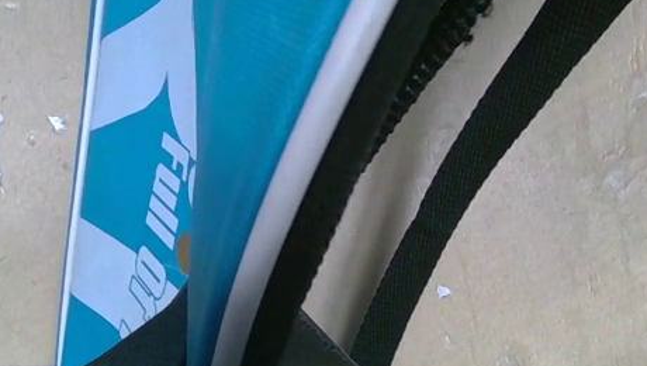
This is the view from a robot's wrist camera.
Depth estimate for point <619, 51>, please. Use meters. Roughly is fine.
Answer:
0.24 meters
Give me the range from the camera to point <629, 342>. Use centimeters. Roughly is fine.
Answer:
27 centimeters
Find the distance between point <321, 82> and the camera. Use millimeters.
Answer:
63 millimeters
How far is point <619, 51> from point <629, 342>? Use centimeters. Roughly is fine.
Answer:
12 centimeters
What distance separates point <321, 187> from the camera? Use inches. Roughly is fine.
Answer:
3 inches
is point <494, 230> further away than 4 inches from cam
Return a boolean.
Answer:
true
